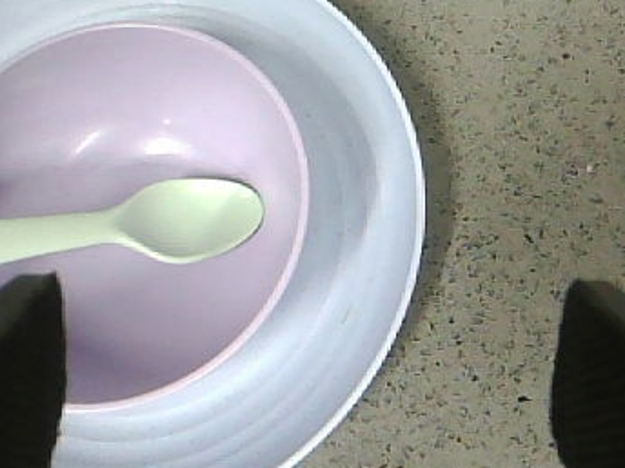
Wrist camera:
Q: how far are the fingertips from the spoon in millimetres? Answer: Around 220 millimetres
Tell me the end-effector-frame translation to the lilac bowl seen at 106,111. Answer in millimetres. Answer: 81 millimetres left, 55 millimetres down, 228 millimetres forward
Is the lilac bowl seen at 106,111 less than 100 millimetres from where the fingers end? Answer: No
